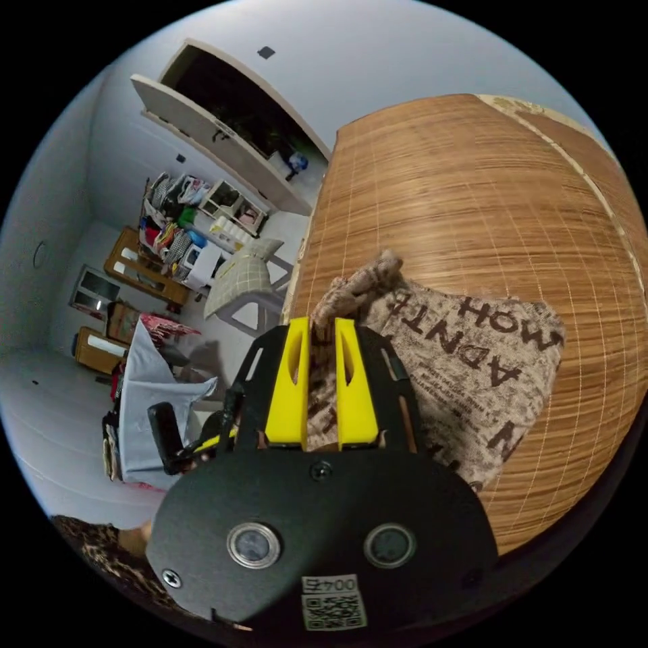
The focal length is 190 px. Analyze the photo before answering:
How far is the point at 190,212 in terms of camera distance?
165.6 centimetres

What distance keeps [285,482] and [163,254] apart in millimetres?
2763

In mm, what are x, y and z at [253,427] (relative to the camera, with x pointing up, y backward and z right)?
(-36, -62, -27)

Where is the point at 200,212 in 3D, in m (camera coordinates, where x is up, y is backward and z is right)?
(1.394, -1.710, -1.512)

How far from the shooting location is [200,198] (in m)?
1.598

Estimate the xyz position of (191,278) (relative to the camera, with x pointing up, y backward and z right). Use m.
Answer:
(0.619, -1.906, -1.638)

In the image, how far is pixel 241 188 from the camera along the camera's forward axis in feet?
5.954

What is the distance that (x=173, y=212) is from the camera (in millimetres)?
1567

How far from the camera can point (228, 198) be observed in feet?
5.850

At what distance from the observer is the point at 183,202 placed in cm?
152.8

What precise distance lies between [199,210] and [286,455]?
2663mm

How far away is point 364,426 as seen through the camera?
6.4 cm

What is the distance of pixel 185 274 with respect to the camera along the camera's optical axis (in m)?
1.917

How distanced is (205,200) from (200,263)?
2.498 ft

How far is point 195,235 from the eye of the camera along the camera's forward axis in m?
1.812

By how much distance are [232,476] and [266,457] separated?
0.012m
